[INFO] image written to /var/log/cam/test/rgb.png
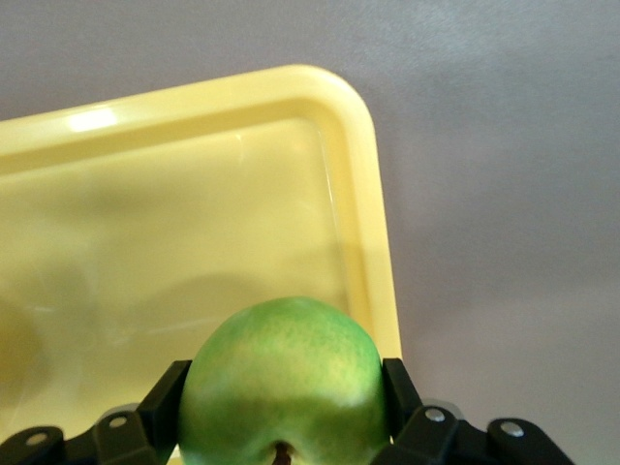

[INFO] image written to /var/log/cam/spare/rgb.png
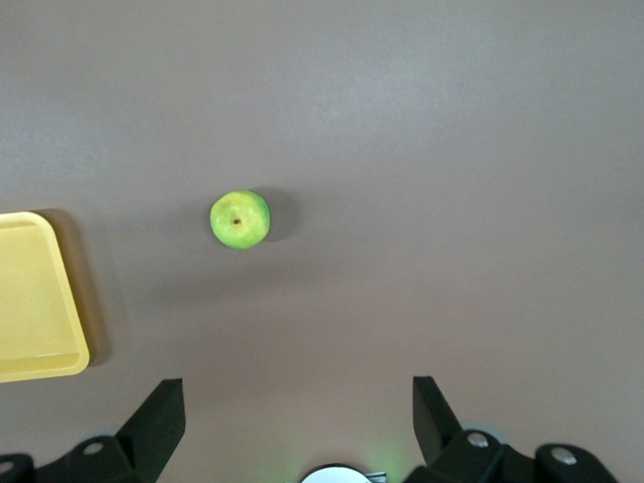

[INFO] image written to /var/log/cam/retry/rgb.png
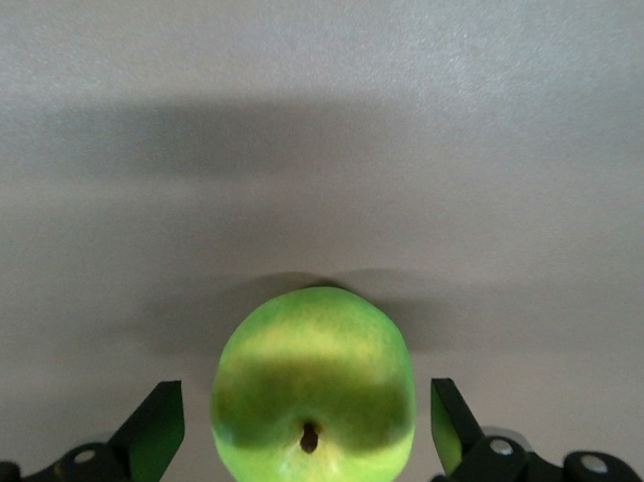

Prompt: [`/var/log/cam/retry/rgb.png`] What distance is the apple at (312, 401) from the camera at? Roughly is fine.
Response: It's about 136 mm away.

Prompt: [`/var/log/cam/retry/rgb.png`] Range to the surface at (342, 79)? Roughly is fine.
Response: About 165 mm.

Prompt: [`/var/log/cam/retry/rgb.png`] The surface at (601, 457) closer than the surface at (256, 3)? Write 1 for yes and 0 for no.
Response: 1

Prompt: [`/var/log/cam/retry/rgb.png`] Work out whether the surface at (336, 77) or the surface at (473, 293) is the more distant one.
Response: The surface at (473, 293) sits farther back.

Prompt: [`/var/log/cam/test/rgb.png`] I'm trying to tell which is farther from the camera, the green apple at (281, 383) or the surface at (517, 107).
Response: The surface at (517, 107) is further away.

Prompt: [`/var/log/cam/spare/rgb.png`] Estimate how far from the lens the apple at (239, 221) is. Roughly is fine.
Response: Around 514 mm.

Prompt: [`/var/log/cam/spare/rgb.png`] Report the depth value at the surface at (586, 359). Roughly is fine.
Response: Roughly 644 mm from the viewpoint.

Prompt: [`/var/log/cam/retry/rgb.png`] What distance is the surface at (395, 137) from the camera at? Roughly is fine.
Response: Looks like 172 mm.

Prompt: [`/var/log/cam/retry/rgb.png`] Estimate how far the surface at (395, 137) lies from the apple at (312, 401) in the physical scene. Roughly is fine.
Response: My estimate is 106 mm.

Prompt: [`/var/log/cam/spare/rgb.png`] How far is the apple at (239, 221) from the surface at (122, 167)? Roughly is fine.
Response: Roughly 202 mm in a straight line.

